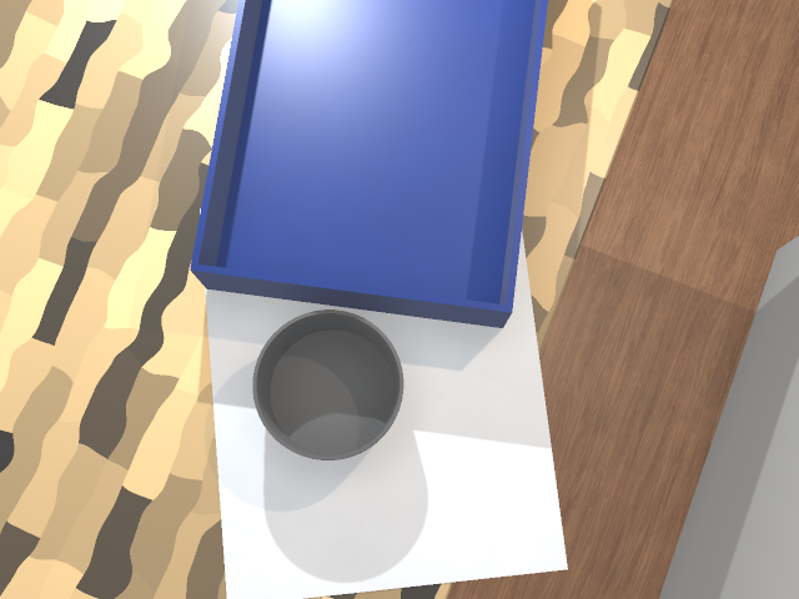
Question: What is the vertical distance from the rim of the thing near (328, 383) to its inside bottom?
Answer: 6.1 cm.

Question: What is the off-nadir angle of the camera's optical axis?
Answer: 11 degrees.

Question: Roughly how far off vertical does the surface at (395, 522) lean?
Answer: 90 degrees.

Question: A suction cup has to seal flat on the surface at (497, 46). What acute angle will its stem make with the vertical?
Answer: 0 degrees.

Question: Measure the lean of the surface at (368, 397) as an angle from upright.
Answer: 90 degrees.

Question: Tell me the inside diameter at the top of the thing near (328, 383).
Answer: 12.8 cm.

